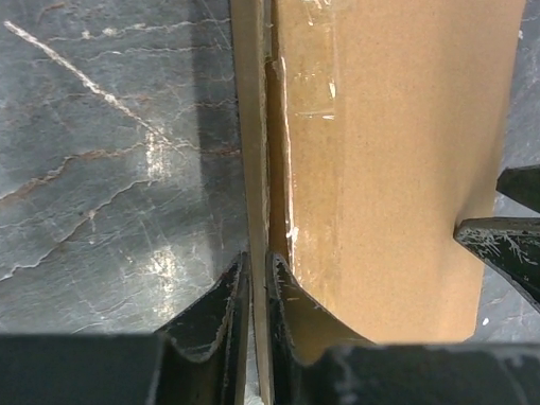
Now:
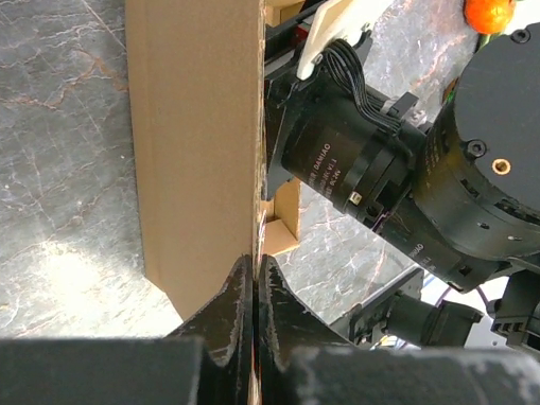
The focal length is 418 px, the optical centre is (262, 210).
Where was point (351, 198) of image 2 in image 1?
moved
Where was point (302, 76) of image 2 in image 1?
out of view
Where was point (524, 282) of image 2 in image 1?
moved
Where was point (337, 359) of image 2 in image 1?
on the gripper
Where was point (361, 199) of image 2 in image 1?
moved
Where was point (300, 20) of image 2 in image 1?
moved
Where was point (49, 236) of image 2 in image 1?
hidden
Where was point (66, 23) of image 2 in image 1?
hidden
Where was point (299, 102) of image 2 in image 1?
moved
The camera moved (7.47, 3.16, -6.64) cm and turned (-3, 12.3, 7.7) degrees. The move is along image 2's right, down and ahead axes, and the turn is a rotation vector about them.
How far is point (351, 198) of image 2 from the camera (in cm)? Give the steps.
Match in image 1: it moved, so can't triangulate
Depth ≈ 18.6 cm
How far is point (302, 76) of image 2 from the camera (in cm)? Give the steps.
Match in image 1: out of view, so can't triangulate
Depth ≈ 16.7 cm
